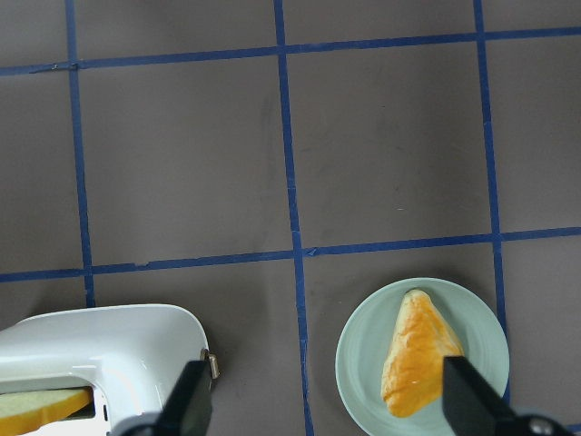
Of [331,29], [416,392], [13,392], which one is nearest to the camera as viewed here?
[13,392]

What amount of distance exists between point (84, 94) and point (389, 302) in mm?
432

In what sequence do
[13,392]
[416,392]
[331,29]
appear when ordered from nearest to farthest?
[13,392] → [416,392] → [331,29]

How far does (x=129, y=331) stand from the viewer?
379mm

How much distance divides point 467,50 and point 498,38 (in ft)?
0.135

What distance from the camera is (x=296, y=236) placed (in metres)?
0.498

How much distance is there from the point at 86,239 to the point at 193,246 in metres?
0.125

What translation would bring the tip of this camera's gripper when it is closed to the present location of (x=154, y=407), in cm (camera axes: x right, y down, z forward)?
(-12.4, 9.4, 17.5)

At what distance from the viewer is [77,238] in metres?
0.491

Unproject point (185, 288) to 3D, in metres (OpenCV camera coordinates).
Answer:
(-0.130, 0.086, 0.495)

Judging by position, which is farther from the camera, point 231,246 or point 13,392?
point 231,246

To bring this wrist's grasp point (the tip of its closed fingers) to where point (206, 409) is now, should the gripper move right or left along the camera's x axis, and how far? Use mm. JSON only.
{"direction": "left", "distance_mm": 42}

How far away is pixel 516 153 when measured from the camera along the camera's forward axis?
50.3 centimetres

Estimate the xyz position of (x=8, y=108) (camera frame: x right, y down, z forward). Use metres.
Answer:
(-0.335, -0.124, 0.486)

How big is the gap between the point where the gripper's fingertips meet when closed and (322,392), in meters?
0.374

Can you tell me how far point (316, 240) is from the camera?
499 millimetres

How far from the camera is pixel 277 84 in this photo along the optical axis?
1.623ft

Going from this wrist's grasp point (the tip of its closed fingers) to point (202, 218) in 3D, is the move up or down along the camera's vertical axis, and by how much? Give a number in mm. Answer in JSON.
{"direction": "up", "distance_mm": 56}

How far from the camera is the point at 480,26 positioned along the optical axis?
19.70 inches

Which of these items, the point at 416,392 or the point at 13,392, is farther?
the point at 416,392

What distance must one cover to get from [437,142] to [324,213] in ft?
0.523

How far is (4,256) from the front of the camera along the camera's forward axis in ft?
1.604

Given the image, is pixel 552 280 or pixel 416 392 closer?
pixel 416 392

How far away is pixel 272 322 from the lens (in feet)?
1.636

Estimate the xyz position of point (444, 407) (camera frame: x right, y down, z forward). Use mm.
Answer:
(54, 70, 152)

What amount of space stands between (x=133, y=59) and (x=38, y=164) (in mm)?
166

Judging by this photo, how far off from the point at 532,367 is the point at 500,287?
0.105m
